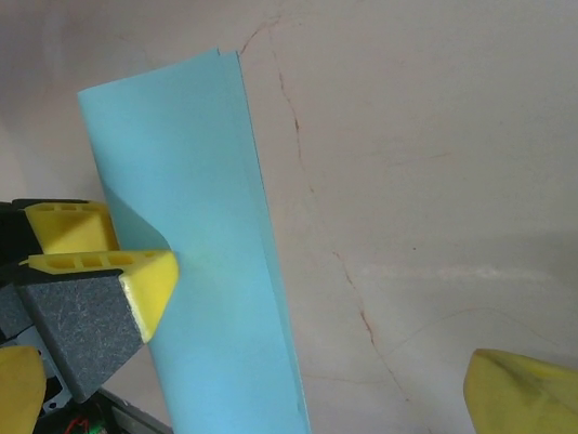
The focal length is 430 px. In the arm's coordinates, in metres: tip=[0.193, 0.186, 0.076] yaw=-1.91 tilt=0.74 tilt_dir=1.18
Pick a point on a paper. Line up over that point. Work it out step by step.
Paper: pixel (170, 130)
Going straight down, the gripper lands at: (392, 258)
Error right in the image ≈ -0.106 m
Error up in the image ≈ 0.026 m
Image right, in the arm's axes = (cos(yaw), sin(yaw)) = (cos(-1.91), sin(-1.91)) = (-0.333, -0.943)
Image up, in the arm's axes = (-sin(yaw), cos(yaw)) = (0.943, -0.333)
Move = error right × image right + error up × image up = -0.106 × (-0.333, -0.943) + 0.026 × (0.943, -0.333) = (0.060, 0.091) m
New position = tip + move = (0.193, 0.186) + (0.060, 0.091) = (0.253, 0.277) m
Length of the move = √(0.060² + 0.091²) = 0.109 m
Already lined up (within 0.02 m)? 0.109 ≥ 0.02, so no
